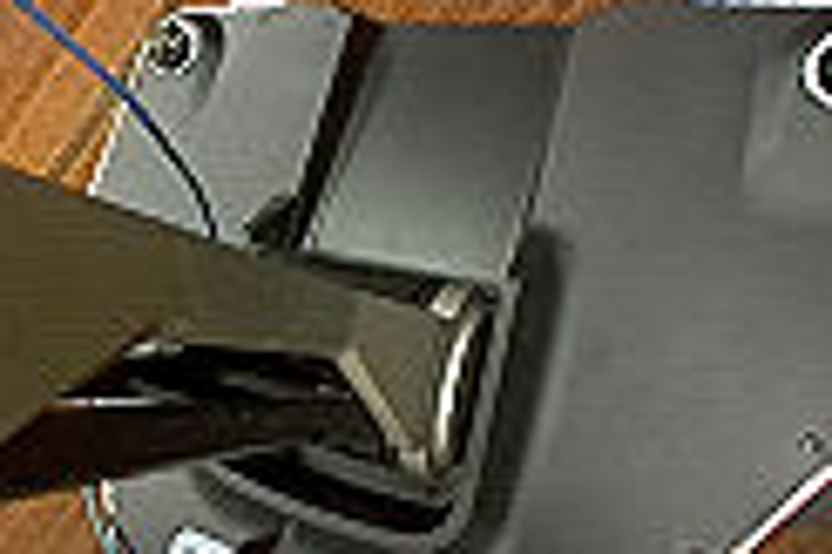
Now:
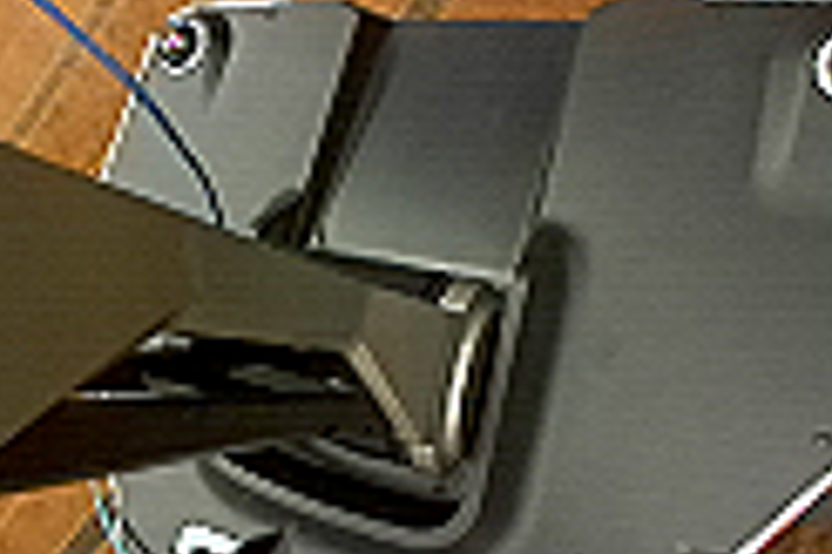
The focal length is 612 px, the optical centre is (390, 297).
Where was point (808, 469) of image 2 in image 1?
[799, 470]
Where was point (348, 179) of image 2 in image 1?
[342, 183]
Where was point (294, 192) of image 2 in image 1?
[286, 197]
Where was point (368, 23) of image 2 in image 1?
[362, 28]
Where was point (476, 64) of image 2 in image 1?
[469, 68]
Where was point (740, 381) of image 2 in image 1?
[731, 385]
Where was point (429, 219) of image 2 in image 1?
[422, 223]
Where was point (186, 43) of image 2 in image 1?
[178, 47]
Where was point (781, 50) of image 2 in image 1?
[769, 56]
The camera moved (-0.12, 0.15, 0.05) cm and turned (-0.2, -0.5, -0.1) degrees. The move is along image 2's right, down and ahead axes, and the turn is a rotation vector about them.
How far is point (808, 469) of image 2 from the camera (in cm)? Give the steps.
Same point in image 1: (799, 470)
Lens distortion: small
Corrected for the turn = (799, 470) rotated by (0.2, 0.5, 0.1) degrees = (806, 469)
Disparity in x = 806 - 808 = -2 px, too small to triangulate
Depth by eye ≈ 33.4 cm
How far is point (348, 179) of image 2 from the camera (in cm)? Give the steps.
Same point in image 1: (342, 183)
Lens distortion: small
Corrected for the turn = (342, 183) rotated by (0.2, 0.5, 0.1) degrees = (348, 181)
Disparity in y = 181 - 179 = 2 px, too small to triangulate
Depth by eye ≈ 52.7 cm
